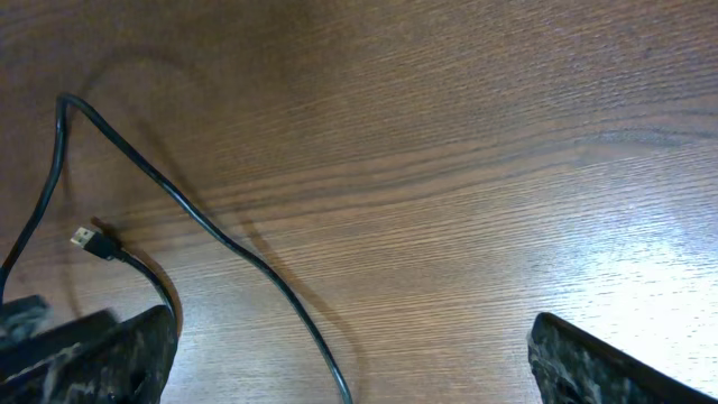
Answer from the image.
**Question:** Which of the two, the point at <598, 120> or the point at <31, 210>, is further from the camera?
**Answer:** The point at <31, 210>.

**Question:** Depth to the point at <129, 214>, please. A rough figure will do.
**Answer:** 0.26 m.

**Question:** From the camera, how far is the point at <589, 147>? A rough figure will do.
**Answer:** 0.19 m.

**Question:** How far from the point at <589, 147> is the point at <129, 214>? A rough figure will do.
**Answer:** 0.30 m.

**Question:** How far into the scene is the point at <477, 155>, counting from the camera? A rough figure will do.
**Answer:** 0.20 m.

